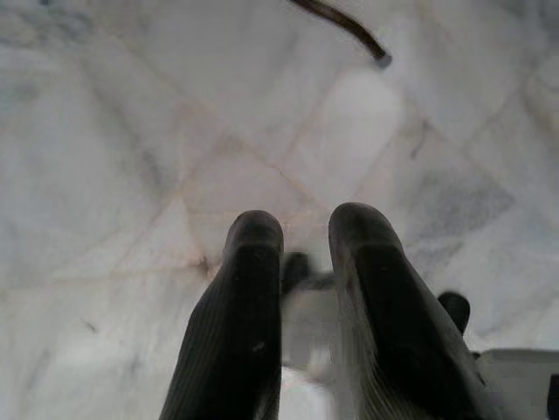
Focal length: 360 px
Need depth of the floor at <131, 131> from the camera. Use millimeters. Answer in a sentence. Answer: Looking through the camera, the floor at <131, 131> is about 643 millimeters away.
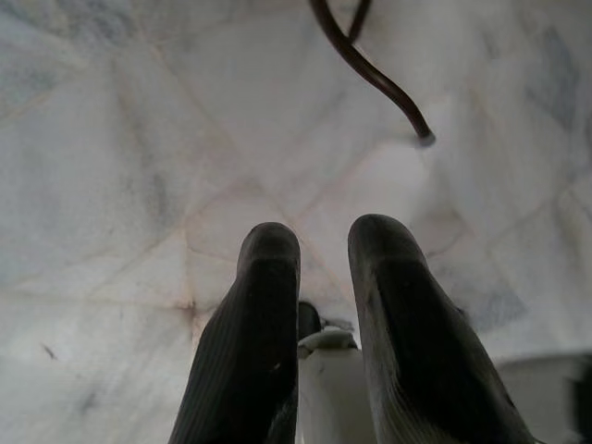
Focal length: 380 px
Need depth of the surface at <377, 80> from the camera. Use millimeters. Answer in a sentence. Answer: Looking through the camera, the surface at <377, 80> is about 565 millimeters away.
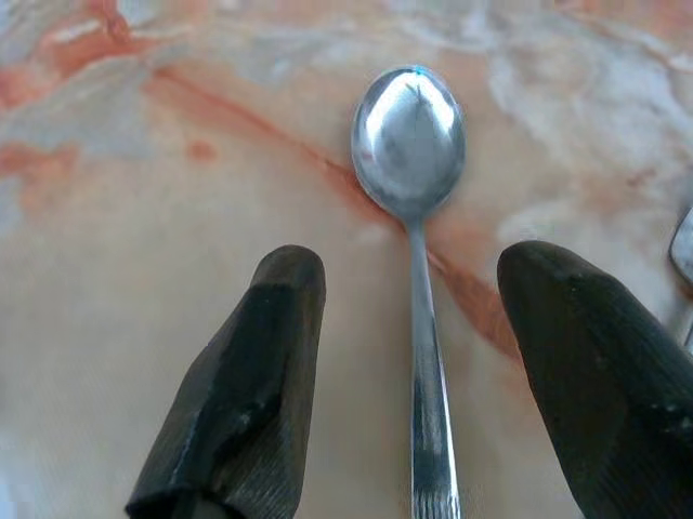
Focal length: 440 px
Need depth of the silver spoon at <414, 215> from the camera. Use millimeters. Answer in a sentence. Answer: Looking through the camera, the silver spoon at <414, 215> is about 153 millimeters away.
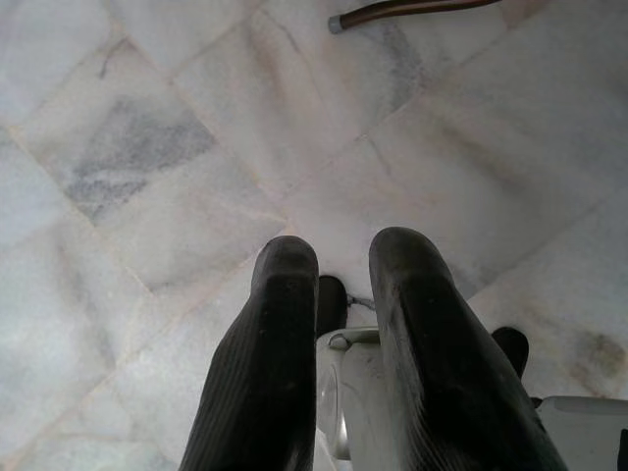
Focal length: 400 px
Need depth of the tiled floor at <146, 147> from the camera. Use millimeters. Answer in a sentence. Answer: Looking through the camera, the tiled floor at <146, 147> is about 663 millimeters away.
